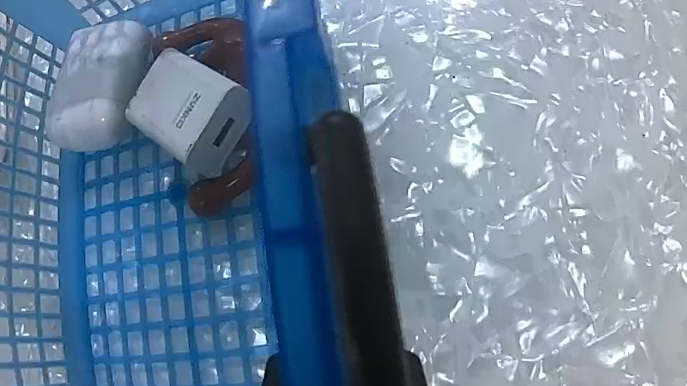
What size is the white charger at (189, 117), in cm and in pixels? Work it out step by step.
Physical size: about 3.7 cm
Edges: (167, 154), (218, 71)
Size in pixels = sqrt((218 - 167)^2 + (154 - 71)^2) = 97 px
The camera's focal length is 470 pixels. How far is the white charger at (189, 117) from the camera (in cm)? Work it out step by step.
Distance = focal length * physical size / size in pixels = 470 * 3.7 / 97 = 17.9 cm
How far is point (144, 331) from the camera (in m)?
0.19
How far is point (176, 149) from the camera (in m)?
0.17
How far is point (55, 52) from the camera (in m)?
0.21
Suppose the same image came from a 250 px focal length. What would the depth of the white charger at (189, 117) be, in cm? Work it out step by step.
Distance = focal length * physical size / size in pixels = 250 * 3.7 / 97 = 9.5 cm
